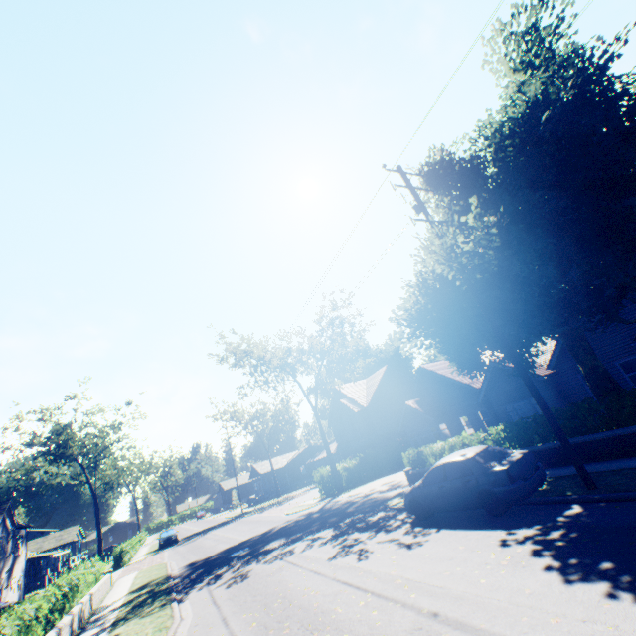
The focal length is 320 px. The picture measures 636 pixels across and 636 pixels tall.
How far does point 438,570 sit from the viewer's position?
6875mm

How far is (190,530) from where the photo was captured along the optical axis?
5025 cm

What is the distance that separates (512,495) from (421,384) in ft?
72.2

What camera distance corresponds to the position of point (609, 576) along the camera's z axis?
15.6 ft

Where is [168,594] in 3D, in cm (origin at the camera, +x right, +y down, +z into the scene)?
(-608, 1125, 1293)

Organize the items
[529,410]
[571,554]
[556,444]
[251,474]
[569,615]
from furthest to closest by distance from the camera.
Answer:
[251,474]
[529,410]
[556,444]
[571,554]
[569,615]

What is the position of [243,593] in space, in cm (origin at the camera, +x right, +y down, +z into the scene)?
(-232, 866, 998)

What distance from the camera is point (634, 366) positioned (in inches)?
958

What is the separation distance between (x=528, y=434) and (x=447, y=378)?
14.6 metres

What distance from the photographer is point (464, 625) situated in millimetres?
4820

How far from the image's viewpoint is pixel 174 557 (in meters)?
24.1

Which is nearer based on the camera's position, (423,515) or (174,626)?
(174,626)

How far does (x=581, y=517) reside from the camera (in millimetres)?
7023

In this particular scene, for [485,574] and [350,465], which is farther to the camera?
[350,465]

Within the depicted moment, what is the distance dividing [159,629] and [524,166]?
1714 centimetres

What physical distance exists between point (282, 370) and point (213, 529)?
68.4 feet

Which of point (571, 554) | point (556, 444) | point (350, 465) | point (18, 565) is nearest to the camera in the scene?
point (571, 554)

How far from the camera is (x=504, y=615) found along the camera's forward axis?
473 cm

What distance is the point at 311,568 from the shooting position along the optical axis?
10.0 meters

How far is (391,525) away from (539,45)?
16.9 m

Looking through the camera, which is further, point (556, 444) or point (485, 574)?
point (556, 444)

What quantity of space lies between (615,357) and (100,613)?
2828cm

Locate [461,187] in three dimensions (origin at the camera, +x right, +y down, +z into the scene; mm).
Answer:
(5817, -5294, 12883)
